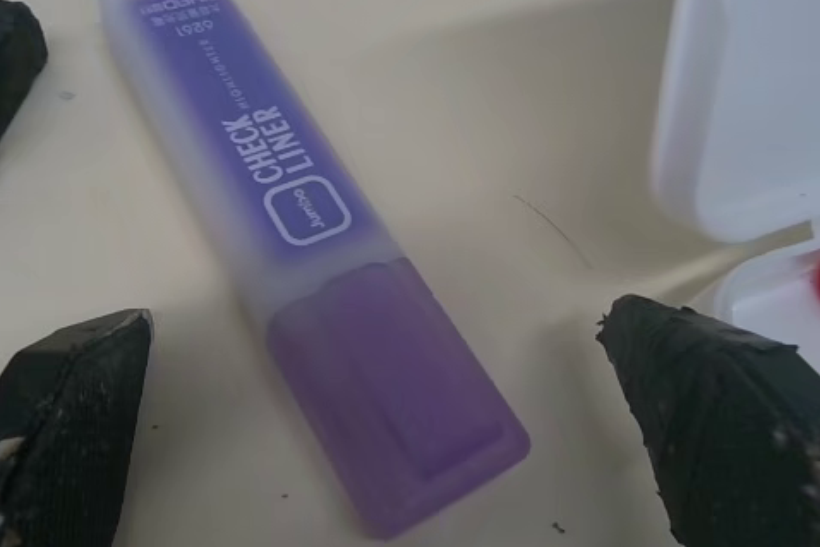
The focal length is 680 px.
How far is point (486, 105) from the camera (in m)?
0.147
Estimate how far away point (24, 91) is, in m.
0.133
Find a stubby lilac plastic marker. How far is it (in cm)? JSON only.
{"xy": [416, 427], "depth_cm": 9.5}
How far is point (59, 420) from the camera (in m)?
0.068
